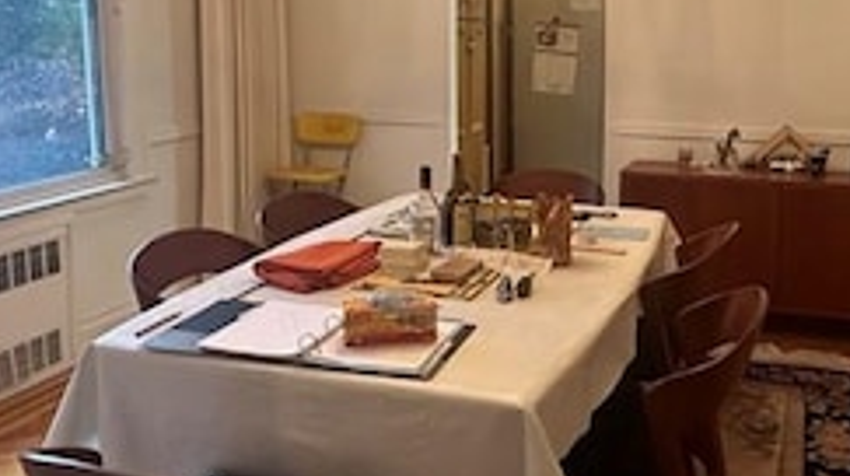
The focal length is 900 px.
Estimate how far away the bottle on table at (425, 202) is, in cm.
267.6
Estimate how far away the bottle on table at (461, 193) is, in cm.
257.0
